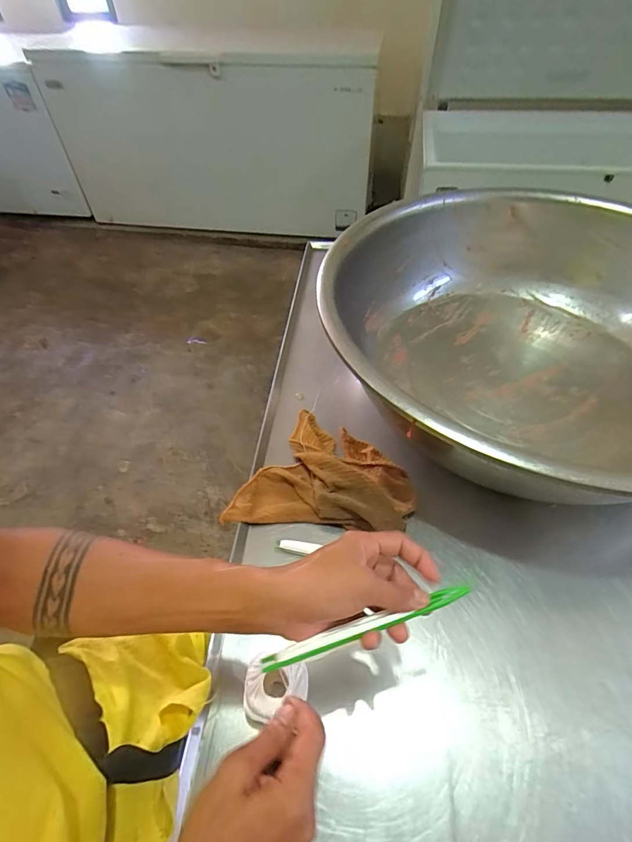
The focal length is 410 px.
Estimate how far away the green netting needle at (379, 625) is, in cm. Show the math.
Opposite edges: (261, 666), (468, 587)
Actual span ≈ 18.0 cm
Span in pixels = sqrt((468 - 261)^2 + (666 - 587)^2) = 222 px
Depth = focal length * actual span / span in pixels = 410 * 18.0 / 222 = 33.2 cm
